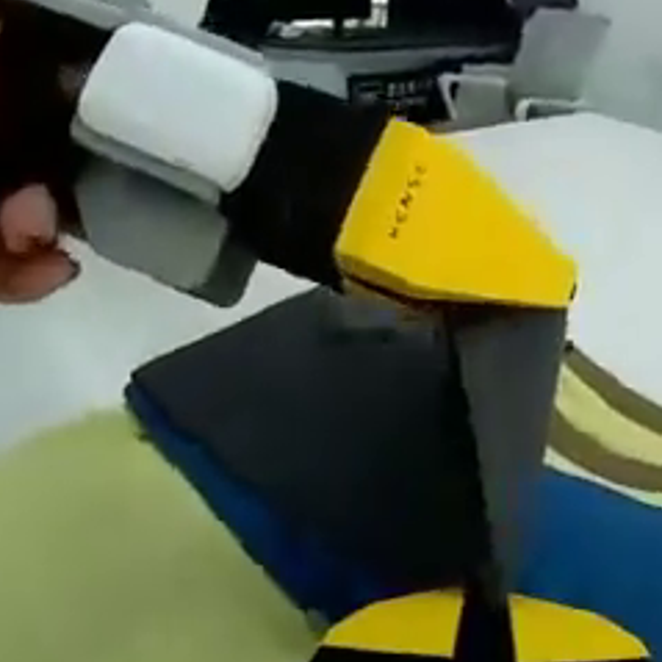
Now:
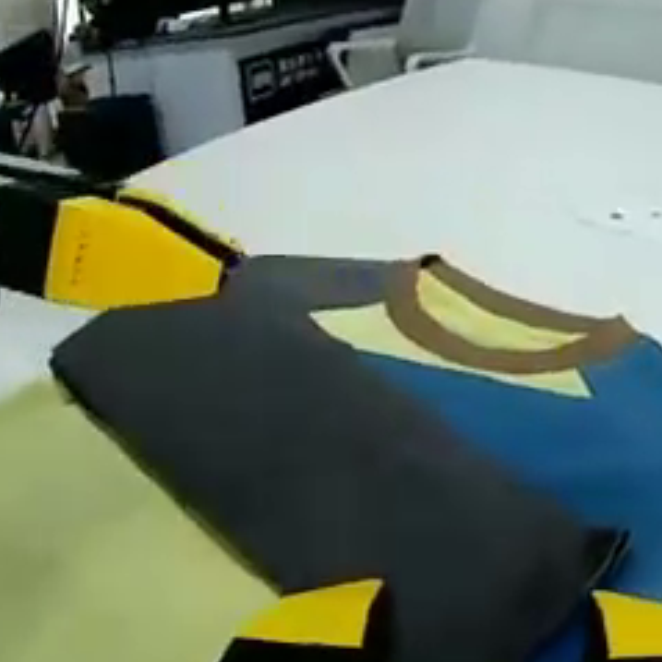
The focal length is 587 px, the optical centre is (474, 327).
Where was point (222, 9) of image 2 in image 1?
[336, 23]
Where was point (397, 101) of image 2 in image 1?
[518, 149]
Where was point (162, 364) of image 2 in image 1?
[257, 415]
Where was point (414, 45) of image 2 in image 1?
[525, 89]
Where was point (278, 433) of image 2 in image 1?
[386, 523]
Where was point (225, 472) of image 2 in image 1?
[322, 559]
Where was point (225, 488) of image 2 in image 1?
[321, 579]
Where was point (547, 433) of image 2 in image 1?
out of view
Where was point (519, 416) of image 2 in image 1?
[649, 540]
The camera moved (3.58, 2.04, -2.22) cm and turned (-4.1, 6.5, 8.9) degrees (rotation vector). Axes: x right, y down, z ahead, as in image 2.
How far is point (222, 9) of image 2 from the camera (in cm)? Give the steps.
In image 1: (336, 23)
Lens distortion: too large to triangulate
Depth by eye: about 237.0 cm
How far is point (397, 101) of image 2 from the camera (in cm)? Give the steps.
In image 1: (518, 149)
Lens distortion: too large to triangulate
Depth by eye: about 73.8 cm
